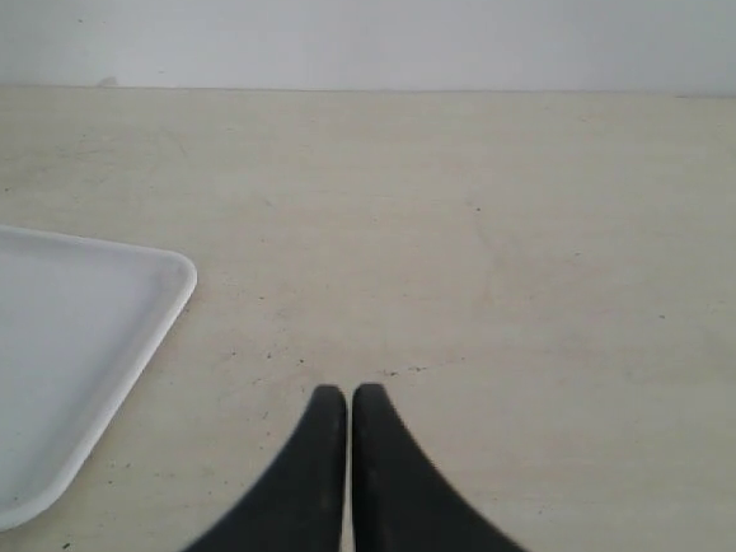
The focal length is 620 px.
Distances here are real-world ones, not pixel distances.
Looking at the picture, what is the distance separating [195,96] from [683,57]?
1.626 ft

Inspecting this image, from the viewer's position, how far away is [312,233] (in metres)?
0.448

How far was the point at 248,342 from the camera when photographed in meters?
0.361

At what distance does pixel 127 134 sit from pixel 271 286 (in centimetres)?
26.0

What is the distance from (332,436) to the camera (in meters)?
0.094

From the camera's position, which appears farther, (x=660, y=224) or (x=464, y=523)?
(x=660, y=224)

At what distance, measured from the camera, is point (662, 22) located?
614mm

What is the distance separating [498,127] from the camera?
593 millimetres

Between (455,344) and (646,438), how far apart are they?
107 mm

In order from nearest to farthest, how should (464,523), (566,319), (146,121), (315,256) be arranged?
(464,523) → (566,319) → (315,256) → (146,121)

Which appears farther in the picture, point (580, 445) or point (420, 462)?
point (580, 445)

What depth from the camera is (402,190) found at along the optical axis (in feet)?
1.636

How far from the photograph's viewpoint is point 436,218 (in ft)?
1.539

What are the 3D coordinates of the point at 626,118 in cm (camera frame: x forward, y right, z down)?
(61.6, 25.2, -15.3)

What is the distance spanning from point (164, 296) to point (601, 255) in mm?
293

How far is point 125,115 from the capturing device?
59.4 cm

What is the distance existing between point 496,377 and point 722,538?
0.122 meters

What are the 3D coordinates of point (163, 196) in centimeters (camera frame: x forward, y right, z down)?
(48.2, -15.8, -6.2)

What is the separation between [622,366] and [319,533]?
323 millimetres

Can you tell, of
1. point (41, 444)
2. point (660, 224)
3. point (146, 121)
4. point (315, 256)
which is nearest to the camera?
point (41, 444)

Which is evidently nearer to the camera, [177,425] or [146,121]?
[177,425]

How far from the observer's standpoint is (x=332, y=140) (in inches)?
22.23

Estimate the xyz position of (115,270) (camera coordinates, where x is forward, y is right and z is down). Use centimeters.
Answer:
(40.9, -16.5, -0.4)
